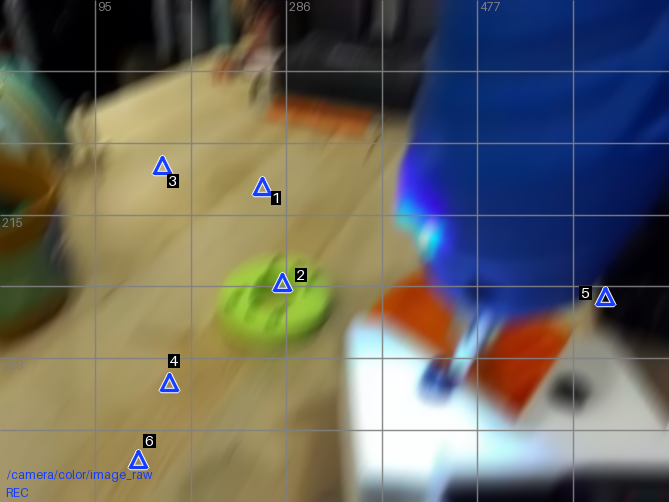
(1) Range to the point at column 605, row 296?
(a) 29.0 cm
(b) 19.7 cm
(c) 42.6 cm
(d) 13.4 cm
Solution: (c)
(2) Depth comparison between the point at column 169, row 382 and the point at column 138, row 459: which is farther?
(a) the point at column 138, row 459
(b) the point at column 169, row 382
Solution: (b)
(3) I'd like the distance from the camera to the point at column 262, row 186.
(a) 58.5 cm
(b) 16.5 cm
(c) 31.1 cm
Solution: (a)
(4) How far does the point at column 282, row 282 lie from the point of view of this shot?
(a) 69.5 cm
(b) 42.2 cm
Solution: (b)
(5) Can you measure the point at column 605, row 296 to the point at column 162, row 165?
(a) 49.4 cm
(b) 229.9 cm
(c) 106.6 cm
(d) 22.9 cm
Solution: (a)
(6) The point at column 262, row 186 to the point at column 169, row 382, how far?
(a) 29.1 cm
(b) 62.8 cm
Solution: (a)
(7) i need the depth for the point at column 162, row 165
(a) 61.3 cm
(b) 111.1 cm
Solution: (a)
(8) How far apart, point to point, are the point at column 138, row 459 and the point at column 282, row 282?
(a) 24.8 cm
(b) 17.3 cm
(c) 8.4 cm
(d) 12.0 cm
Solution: (b)
